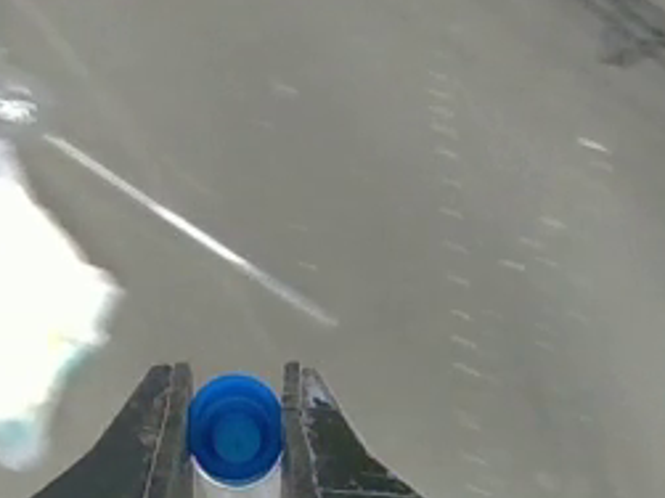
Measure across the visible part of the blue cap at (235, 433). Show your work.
Real span: about 1.4 cm
Opposite edges: (235, 374), (235, 486)
Apparent span = 486 - 374 = 112 px
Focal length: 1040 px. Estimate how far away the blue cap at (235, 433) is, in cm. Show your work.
Distance = focal length * real span / apparent span = 1040 * 1.4 / 112 = 13.0 cm
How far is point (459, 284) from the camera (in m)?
0.454
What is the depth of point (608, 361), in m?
0.472
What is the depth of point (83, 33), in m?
0.419
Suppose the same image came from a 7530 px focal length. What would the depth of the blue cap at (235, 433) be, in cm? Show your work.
Distance = focal length * real span / apparent span = 7530 * 1.4 / 112 = 94.1 cm
